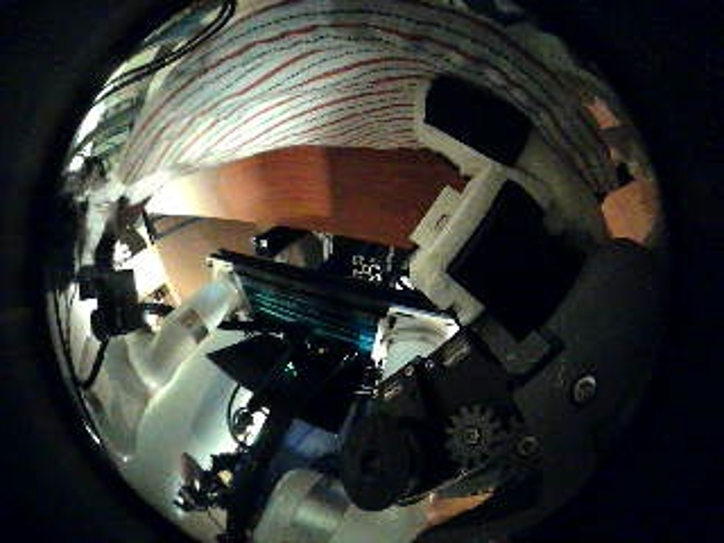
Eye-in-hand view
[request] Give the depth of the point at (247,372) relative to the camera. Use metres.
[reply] Estimated at 0.310 m.
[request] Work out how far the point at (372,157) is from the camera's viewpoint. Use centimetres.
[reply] It's about 11.5 cm away.
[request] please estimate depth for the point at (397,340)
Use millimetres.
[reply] That's 252 mm.
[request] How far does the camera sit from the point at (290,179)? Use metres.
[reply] It's about 0.144 m away.
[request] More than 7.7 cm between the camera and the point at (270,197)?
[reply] yes
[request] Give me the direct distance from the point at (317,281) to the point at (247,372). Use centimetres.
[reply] I get 28.2 cm.
